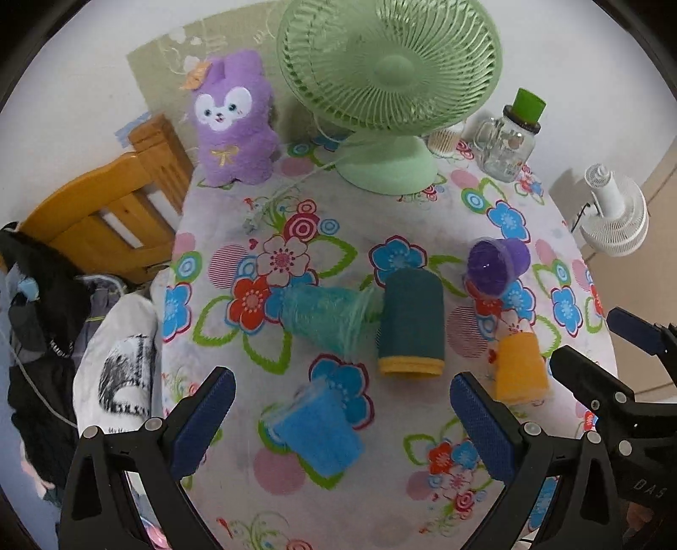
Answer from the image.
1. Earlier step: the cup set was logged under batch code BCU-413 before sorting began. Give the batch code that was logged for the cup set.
The batch code logged was BCU-413.
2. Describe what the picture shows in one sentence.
A robot gripper is poised over a table with a floral cloth, holding several colorful cups, a green fan, a purple plush toy and a glass jar with a green lid.
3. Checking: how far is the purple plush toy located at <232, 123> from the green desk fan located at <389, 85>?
230mm.
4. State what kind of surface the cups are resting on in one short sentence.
They are on a table covered with a flower-patterned cloth.
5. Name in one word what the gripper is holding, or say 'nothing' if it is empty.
Nothing
